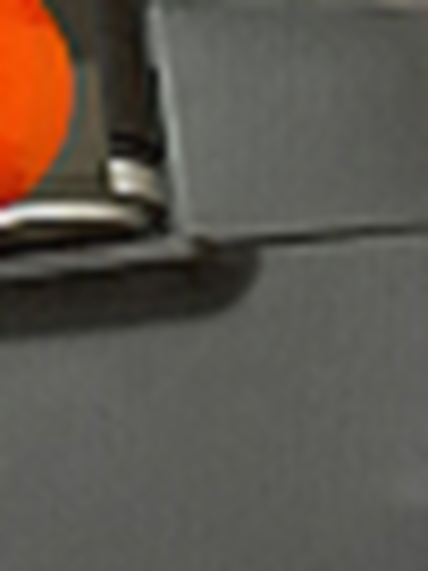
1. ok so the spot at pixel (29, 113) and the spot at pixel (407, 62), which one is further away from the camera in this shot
The spot at pixel (407, 62)
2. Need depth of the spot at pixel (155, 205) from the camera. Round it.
36 cm
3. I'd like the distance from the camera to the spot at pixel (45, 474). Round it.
38 cm
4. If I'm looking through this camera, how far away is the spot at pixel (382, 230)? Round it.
49 cm
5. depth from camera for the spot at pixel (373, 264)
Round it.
44 cm
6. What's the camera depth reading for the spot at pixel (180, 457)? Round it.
40 cm
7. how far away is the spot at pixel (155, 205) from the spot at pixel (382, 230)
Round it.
18 cm
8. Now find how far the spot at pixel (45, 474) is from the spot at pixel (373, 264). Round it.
21 cm
